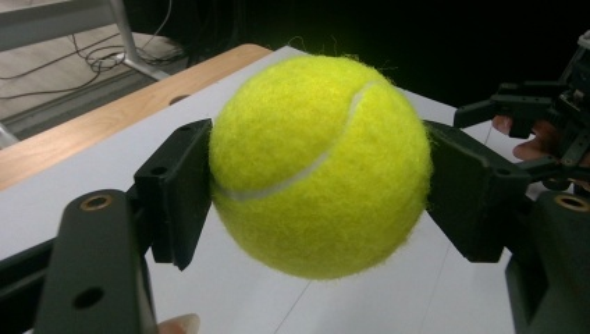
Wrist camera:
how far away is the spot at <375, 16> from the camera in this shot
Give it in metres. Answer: roughly 1.055 m
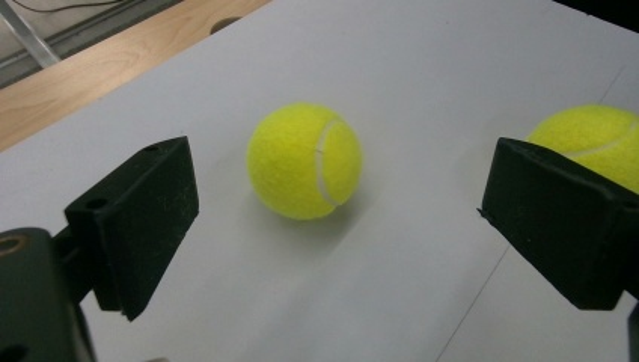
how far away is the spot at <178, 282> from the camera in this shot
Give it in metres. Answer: roughly 0.185 m
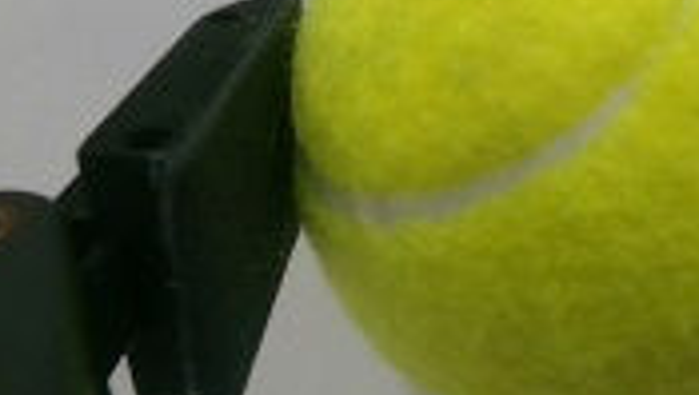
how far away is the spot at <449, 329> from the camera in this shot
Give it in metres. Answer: roughly 0.068 m
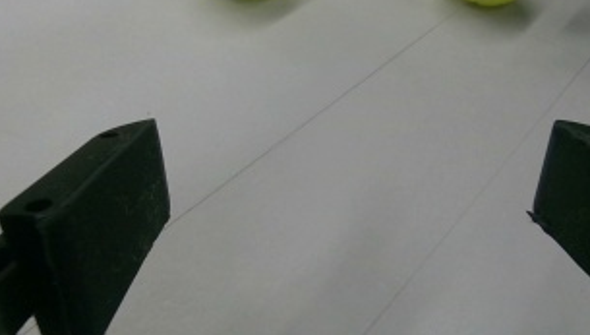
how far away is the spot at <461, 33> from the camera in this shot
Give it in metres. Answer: roughly 0.279 m
